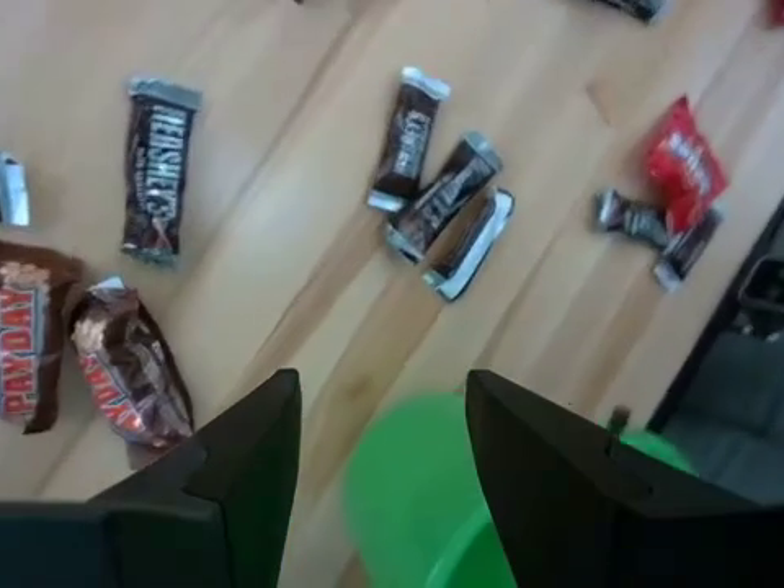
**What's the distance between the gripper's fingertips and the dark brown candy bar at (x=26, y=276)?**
About 0.185m.

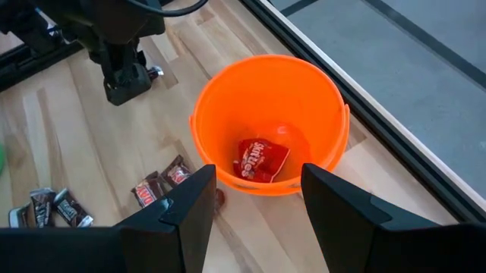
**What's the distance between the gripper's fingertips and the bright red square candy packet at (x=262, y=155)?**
About 0.212m.

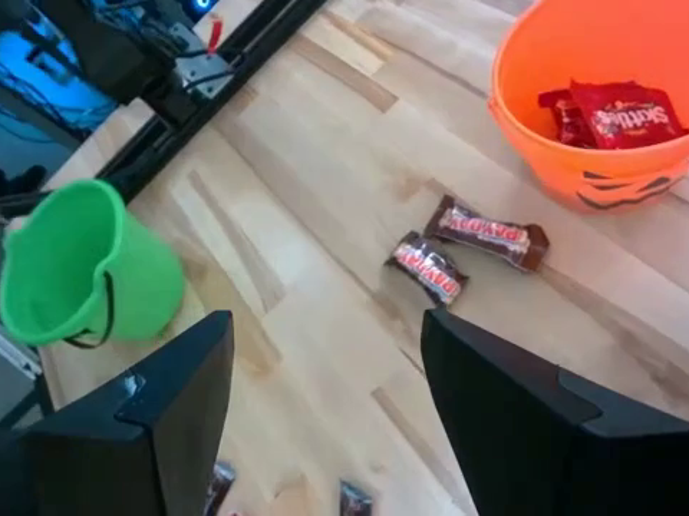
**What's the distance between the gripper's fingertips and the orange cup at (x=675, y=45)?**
About 0.370m.

